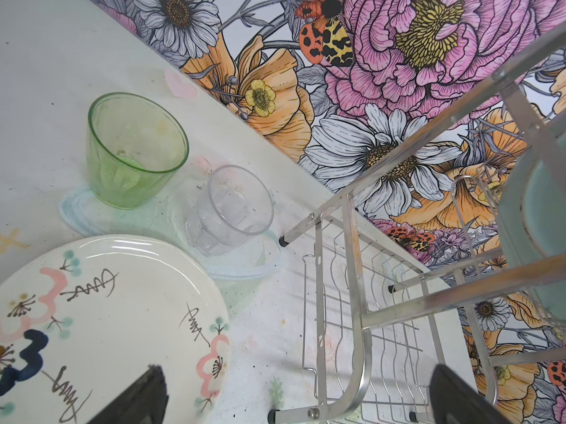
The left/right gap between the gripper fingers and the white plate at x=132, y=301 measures 16.2 centimeters left.
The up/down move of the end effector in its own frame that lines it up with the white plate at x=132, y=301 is 9.0 centimeters down.
